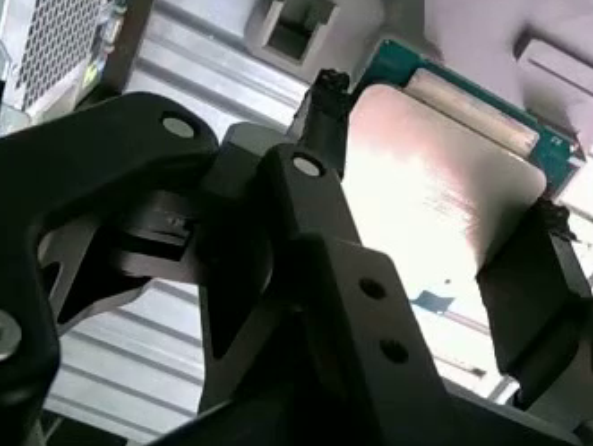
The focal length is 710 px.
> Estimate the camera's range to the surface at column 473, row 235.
around 0.147 m
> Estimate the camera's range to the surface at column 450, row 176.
around 0.140 m
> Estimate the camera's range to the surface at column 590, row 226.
around 0.461 m
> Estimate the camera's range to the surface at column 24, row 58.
around 0.297 m
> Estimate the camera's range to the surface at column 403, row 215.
around 0.146 m
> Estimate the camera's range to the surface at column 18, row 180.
around 0.084 m
